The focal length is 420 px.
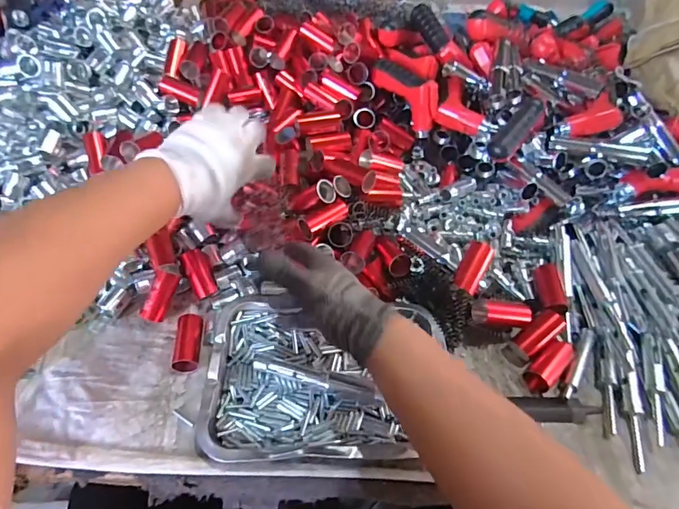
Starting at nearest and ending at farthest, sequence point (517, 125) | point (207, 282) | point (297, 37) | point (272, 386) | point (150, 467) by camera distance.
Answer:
1. point (150, 467)
2. point (272, 386)
3. point (207, 282)
4. point (517, 125)
5. point (297, 37)

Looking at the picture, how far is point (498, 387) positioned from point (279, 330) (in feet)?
0.844

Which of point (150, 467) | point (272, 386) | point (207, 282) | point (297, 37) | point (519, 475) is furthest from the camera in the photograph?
point (297, 37)

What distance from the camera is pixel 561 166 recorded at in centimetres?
65.9

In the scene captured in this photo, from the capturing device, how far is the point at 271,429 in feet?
1.407

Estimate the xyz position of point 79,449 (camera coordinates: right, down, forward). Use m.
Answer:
(-0.259, 0.194, 0.406)

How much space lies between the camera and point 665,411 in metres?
0.475

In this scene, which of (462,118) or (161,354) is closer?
(161,354)

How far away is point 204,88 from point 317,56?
0.627ft

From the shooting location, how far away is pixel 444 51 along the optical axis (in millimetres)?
687

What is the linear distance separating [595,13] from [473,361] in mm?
990

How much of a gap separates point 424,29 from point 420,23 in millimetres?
12

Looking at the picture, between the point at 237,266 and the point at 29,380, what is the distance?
0.260m

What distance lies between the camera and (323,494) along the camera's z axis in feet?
1.355

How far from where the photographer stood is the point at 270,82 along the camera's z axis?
0.701 meters

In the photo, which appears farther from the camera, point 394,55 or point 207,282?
point 394,55

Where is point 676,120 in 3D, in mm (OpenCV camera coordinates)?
(544, -217, 725)

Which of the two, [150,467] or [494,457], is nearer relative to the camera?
[494,457]

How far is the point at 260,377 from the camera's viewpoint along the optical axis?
1.510 ft

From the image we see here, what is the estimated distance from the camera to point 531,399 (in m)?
0.491

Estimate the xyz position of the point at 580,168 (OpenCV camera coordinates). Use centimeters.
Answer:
(36.6, -13.2, 67.4)

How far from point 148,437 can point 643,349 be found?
1.817 feet

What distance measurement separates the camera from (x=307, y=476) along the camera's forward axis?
408 mm
